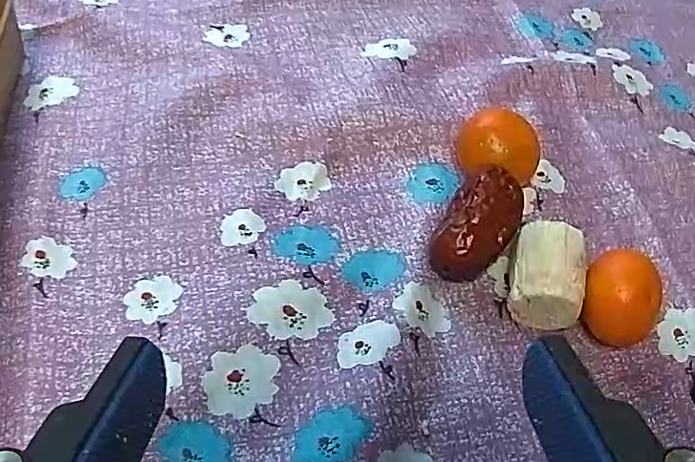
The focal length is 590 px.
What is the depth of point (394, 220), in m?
0.221
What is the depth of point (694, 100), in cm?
28.7
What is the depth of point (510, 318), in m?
0.198
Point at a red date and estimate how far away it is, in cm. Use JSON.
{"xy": [480, 220], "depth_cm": 19.6}
